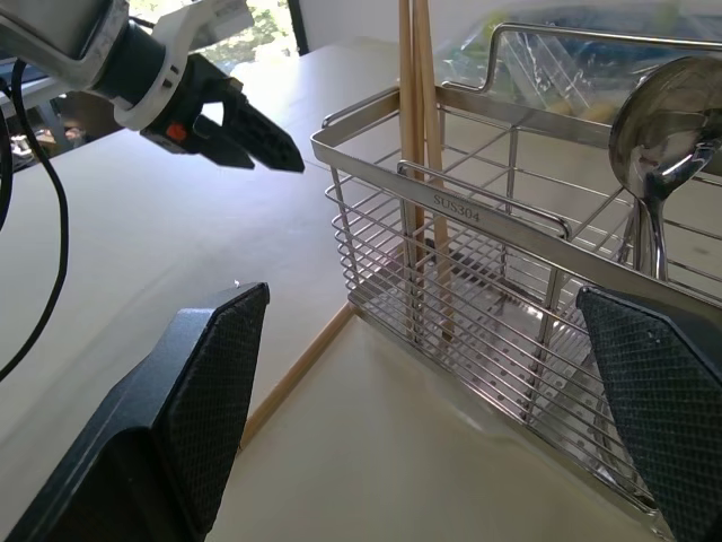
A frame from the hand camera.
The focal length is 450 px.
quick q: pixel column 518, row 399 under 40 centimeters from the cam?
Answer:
Yep.
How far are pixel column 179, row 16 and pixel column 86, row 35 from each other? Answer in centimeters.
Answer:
5.6 centimeters.
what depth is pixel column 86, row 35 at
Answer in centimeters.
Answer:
23.5 centimeters.
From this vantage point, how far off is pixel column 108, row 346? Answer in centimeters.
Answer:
35.2 centimeters.
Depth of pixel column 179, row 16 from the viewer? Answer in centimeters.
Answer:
26.6 centimeters.
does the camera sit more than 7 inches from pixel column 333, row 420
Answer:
Yep.
